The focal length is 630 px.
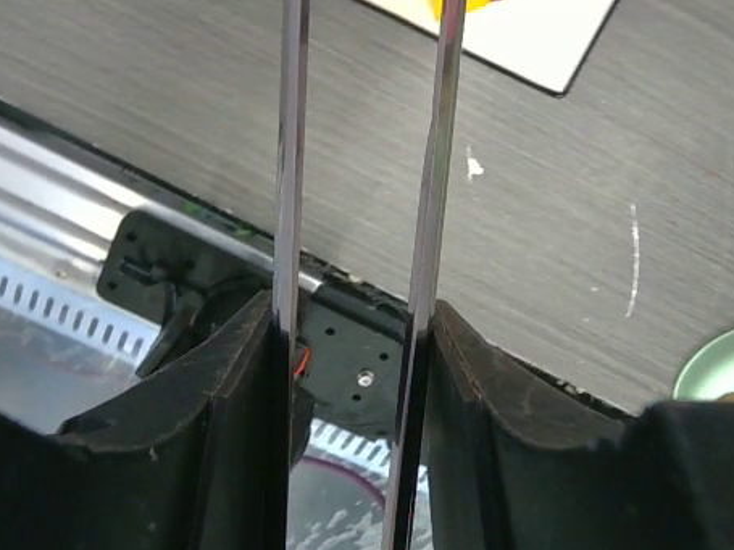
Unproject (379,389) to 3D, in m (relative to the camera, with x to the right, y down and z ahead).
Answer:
(0.009, 0.079, 0.445)

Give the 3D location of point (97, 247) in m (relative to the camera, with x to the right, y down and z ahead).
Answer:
(-0.175, -0.018, 0.408)

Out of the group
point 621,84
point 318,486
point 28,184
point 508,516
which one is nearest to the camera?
point 508,516

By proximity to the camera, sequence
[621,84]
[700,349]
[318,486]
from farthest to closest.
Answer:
[318,486] → [700,349] → [621,84]

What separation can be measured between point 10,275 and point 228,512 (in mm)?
404

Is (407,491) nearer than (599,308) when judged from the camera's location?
Yes

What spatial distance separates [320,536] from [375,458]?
97 millimetres

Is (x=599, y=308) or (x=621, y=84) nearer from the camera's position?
(x=621, y=84)

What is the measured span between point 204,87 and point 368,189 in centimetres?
11.2

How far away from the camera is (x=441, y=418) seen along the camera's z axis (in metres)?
0.103

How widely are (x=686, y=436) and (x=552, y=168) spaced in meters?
0.350

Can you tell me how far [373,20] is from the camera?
1.087 feet

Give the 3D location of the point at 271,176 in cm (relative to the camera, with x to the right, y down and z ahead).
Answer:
(-5.7, -6.0, 37.9)

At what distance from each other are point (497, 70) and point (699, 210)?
0.507 feet

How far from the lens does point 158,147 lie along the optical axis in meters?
0.374

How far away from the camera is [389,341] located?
0.427 meters

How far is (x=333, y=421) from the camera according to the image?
46.3cm

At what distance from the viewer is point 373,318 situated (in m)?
0.424

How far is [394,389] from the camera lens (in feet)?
1.457

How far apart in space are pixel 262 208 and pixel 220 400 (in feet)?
1.031

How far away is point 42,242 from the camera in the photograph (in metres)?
0.407

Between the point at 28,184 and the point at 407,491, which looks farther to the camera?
the point at 28,184

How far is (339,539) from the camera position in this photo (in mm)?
524
